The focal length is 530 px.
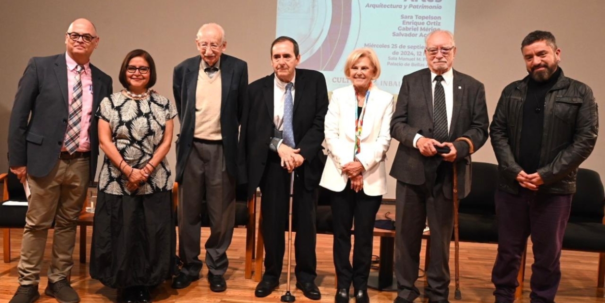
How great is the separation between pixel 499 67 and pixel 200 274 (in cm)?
443

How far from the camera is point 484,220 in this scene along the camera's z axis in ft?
12.2

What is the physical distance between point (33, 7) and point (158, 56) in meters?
1.77

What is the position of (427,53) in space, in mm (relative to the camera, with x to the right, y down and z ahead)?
(749, -587, 3164)

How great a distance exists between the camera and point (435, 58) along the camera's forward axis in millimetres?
3100

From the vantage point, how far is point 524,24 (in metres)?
6.20

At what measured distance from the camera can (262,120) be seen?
11.0 ft

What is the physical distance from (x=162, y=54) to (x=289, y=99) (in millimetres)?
3758

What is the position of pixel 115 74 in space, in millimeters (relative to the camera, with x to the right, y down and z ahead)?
(-2405, -992, 6789)

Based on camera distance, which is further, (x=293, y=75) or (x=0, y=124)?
(x=0, y=124)

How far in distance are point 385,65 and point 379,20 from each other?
1.71 feet

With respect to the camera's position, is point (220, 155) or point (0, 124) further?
point (0, 124)

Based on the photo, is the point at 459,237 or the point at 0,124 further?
the point at 0,124

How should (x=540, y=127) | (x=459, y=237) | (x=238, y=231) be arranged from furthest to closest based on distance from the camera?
(x=238, y=231)
(x=459, y=237)
(x=540, y=127)

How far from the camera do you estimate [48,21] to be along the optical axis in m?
6.72

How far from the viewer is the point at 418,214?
318 centimetres

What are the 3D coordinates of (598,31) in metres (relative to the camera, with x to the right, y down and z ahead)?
(3.48, -1.41, 6.20)

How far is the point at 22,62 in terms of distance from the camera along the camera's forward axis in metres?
6.87

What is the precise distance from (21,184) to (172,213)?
5.12 ft

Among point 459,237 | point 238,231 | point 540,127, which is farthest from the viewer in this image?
point 238,231

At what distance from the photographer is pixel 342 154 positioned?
126 inches

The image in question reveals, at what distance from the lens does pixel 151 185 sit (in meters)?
3.16

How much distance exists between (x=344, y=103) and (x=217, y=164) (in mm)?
925
